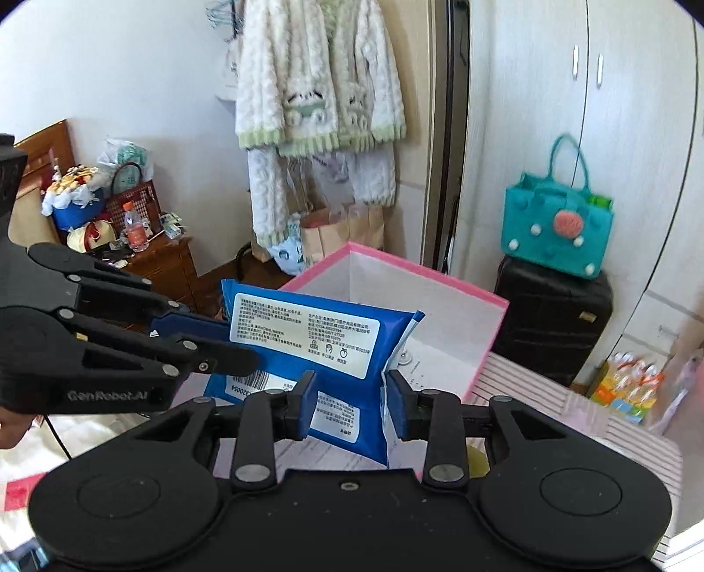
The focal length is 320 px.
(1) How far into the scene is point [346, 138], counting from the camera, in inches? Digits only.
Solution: 36.2
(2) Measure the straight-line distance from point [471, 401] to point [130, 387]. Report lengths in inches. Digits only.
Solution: 13.4
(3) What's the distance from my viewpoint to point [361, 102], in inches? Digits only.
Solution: 35.8
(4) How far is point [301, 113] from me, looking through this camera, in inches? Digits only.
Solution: 31.5
